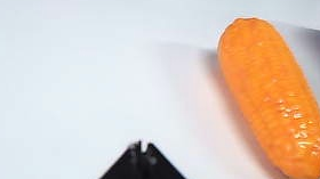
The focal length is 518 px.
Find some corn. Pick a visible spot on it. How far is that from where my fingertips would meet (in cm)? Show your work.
Where the fingertips would meet: at (142, 161), depth ≈ 13.3 cm
Corn: at (273, 94), depth ≈ 31.6 cm
Forward = object depth − fingertip depth = 31.6 − 13.3 = 18.3 cm
Right of the fingertips ≈ 8.0 cm
Down from the fingertips ≈ -0.4 cm
Straight-line distance = √(forward² + right² + down²) = √(18.3² + 8.0² + (-0.4)²) = 20.0 cm
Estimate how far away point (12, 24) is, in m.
0.356
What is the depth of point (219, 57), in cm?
37.5
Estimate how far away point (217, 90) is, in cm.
37.4
